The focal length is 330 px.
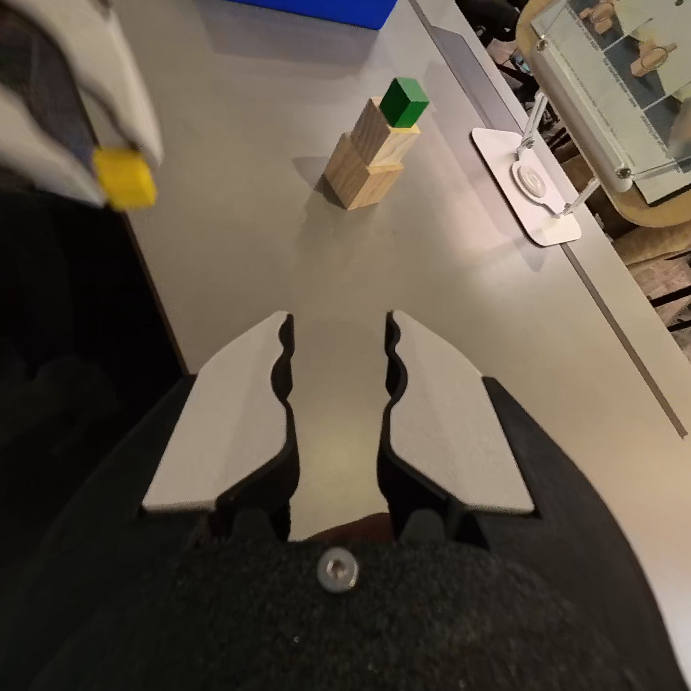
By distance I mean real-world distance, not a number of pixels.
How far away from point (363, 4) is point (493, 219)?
0.356 metres

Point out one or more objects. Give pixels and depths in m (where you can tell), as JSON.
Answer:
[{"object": "big plain wooden cube", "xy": [356, 181], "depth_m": 0.326}, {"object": "white base plate", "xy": [528, 183], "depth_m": 0.536}, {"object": "green cube", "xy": [404, 108], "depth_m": 0.268}, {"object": "yellow cube", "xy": [124, 179], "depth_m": 0.159}, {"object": "smaller plain cube", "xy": [378, 134], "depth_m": 0.289}, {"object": "grey table", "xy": [438, 329]}]

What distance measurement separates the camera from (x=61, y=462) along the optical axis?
26.9 centimetres

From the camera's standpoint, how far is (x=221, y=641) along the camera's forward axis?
0.141ft

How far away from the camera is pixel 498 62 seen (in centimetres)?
258.2

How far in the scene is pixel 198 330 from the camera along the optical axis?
241mm

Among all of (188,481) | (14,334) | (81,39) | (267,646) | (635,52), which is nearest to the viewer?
(267,646)

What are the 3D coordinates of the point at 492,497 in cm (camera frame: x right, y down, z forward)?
(2.8, 2.9, 6.4)

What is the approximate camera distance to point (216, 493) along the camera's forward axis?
0.063m

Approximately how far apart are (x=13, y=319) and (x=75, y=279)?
6.1 centimetres

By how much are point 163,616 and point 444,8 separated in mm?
988

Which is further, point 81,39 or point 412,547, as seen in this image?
point 81,39

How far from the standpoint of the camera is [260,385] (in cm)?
8.8

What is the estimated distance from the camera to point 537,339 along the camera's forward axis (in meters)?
0.422

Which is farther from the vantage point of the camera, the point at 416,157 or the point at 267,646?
the point at 416,157

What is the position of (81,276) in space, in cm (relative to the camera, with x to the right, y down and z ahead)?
(-26.4, -7.0, 32.7)

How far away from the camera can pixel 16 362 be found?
28.0cm

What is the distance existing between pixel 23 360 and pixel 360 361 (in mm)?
292
